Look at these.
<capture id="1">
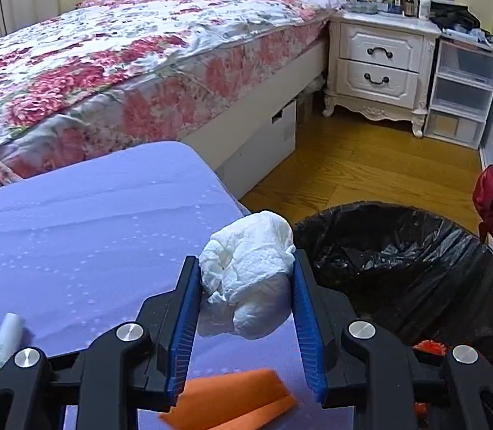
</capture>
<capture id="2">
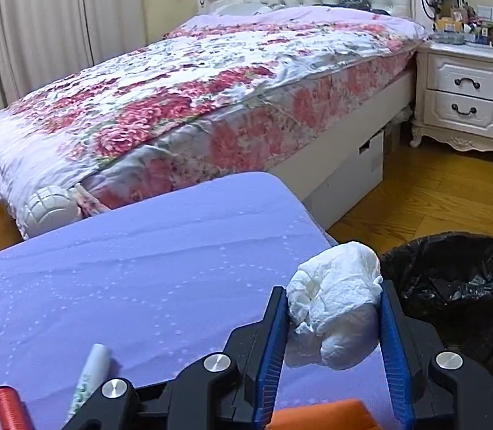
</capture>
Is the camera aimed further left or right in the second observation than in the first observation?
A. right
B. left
B
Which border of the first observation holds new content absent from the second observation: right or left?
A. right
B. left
A
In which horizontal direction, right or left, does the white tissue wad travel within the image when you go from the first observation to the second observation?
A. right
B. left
A
